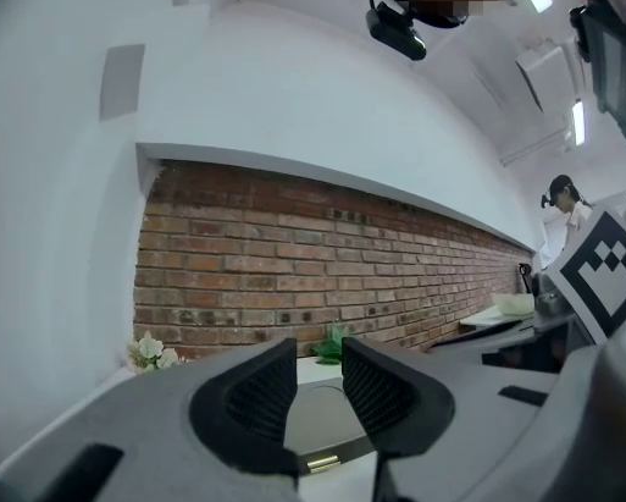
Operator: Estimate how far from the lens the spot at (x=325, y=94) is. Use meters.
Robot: 0.693 m
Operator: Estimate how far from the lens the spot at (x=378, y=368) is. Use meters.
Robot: 0.068 m
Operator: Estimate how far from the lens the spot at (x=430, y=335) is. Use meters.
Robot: 0.850 m
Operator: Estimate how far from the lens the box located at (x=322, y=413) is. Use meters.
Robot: 0.246 m
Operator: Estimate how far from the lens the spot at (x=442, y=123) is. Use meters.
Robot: 1.175 m
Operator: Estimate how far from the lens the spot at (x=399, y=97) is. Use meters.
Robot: 0.974 m
